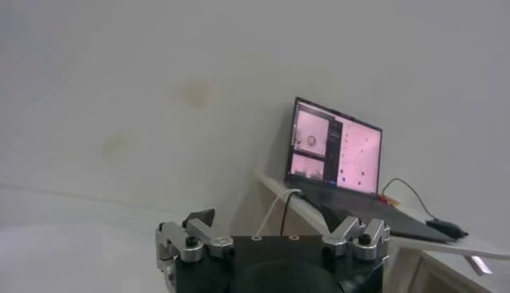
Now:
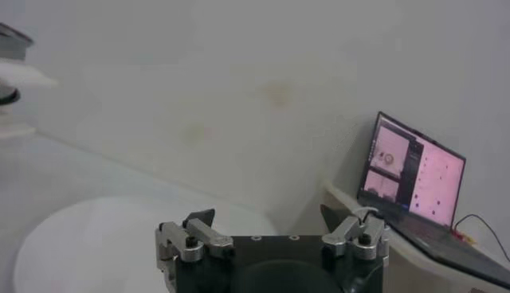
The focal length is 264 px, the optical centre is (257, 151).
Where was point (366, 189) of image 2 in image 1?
[293, 172]
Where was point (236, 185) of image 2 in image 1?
[166, 190]
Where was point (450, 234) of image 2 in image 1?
[376, 200]
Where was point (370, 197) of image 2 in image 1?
[298, 180]
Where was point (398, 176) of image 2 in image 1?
[322, 155]
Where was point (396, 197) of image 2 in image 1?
[323, 175]
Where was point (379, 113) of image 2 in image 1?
[297, 98]
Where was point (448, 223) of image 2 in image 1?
[373, 190]
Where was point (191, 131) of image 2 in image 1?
[106, 144]
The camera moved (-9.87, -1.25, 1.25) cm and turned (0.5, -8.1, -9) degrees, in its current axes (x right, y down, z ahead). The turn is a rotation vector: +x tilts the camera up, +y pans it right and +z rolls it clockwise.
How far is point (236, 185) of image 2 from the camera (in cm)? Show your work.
Match in image 1: (166, 190)
Lens distortion: small
Without the rotation = (166, 190) rotated by (-0.5, 8.1, 9) degrees = (201, 179)
Parallax in x = 201 - 236 = -35 px
Pixels from centre = 201 - 257 = -56 px
Depth = (focal length * move right - pixels from centre * move ahead) / parallax = (264 * (-9.87) - (-56) * 1.25) / (-35) = (-2605.68 - (-70)) / (-35) = -2535.68 / (-35) = 72.4 cm
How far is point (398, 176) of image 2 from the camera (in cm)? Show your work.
Match in image 1: (322, 155)
Lens distortion: small
Without the rotation = (322, 155) rotated by (-0.5, 8.1, 9) degrees = (361, 171)
Parallax in x = 361 - 398 = -37 px
Pixels from centre = 361 - 257 = 104 px
Depth = (focal length * move right - pixels from centre * move ahead) / parallax = (264 * (-9.87) - 104 * 1.25) / (-37) = (-2605.68 - 130) / (-37) = -2735.68 / (-37) = 73.9 cm
